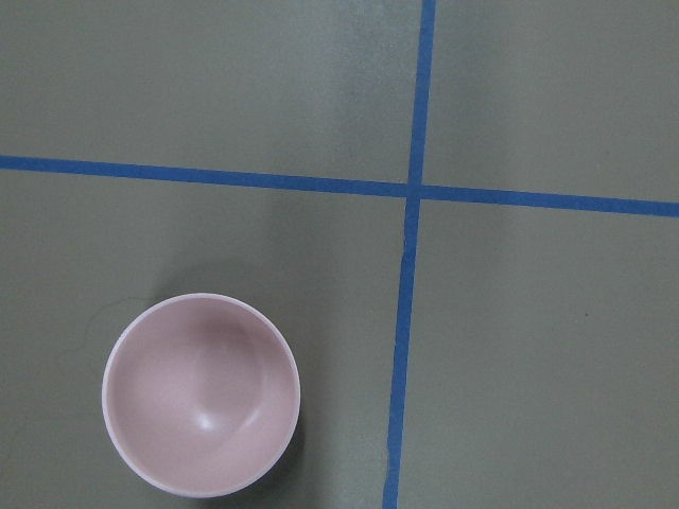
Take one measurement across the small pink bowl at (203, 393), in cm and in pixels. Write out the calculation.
Actual size ~ 12.1 cm
Opposite edges: (102, 395), (300, 395)
Size in the image = 300 - 102 = 198 px
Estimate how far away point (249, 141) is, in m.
0.360
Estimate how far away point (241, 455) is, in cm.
32.2
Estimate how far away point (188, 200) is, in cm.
36.0
